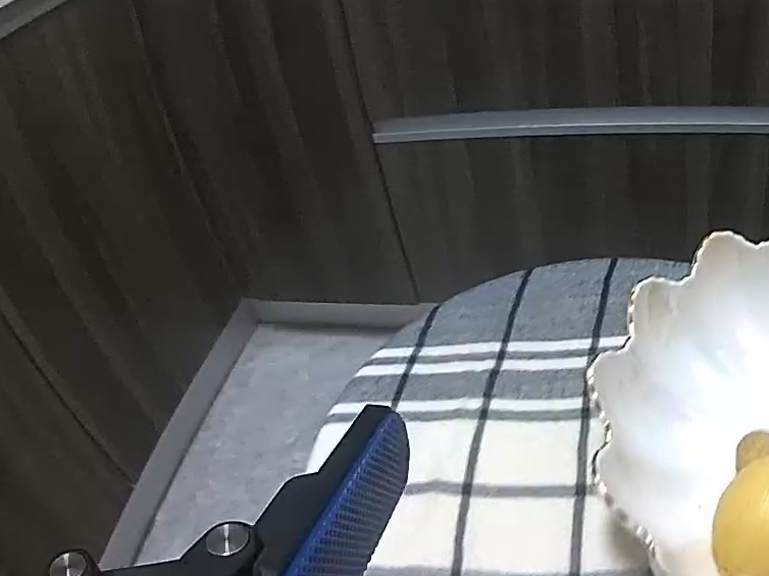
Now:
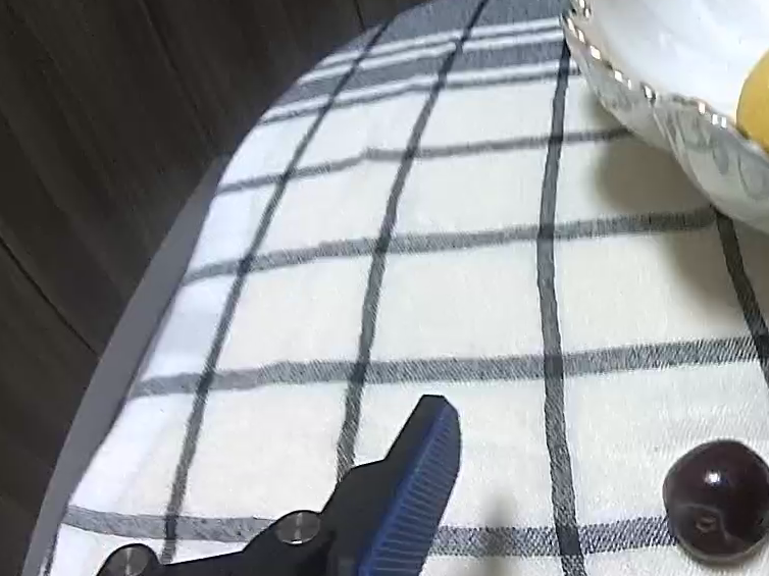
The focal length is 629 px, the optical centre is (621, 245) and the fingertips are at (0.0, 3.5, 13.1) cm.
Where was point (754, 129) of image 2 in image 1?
[719, 552]
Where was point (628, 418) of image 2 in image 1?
out of view
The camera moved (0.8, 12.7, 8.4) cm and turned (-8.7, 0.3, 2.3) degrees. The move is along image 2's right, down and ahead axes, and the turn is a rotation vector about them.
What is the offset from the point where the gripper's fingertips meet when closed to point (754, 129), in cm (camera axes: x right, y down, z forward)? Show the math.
Same point in image 1: (719, 552)
Lens distortion: too large to triangulate
Depth by eye ~ 18.7 cm
Right of the camera ~ 4.1 cm
Down from the camera ~ -3.5 cm
From the fingertips = (right, down, depth) - fingertips = (4.1, -3.5, 18.7) - (0.0, 3.5, 13.1) = (4.1, -7.0, 5.6) cm
Between the fingers? no
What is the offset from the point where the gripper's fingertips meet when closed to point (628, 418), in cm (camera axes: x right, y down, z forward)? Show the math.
Same point in image 1: out of view, so can't triangulate
Depth by eye ~ 16.6 cm
Right of the camera = (x - centre x) * depth / focal length = (628 - 621) * 16.6 / 629 = 0.2 cm
Down from the camera = (y - centre y) * depth / focal length = (418 - 245) * 16.6 / 629 = 4.6 cm
From the fingertips = (right, down, depth) - fingertips = (0.2, 4.6, 16.6) - (0.0, 3.5, 13.1) = (0.2, 1.1, 3.5) cm
Between the fingers? no
